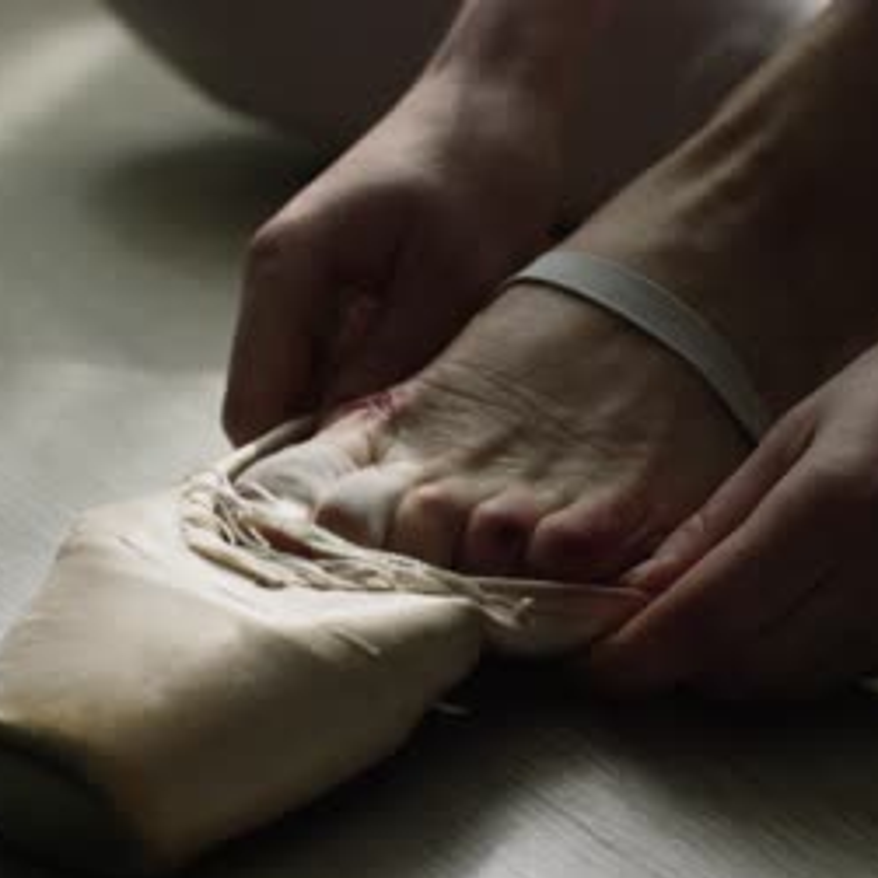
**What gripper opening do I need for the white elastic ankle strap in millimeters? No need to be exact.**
11 millimeters

